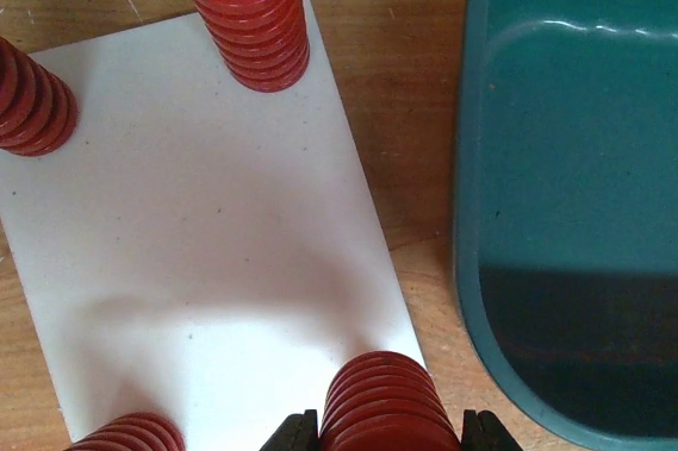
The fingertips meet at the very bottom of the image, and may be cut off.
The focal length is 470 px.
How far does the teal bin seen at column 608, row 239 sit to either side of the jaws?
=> Roughly 8.5 centimetres to the right.
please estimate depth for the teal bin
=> Around 18.3 centimetres.
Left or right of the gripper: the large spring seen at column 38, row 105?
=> My answer: left.
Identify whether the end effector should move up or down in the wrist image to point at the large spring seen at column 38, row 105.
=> Shift up.
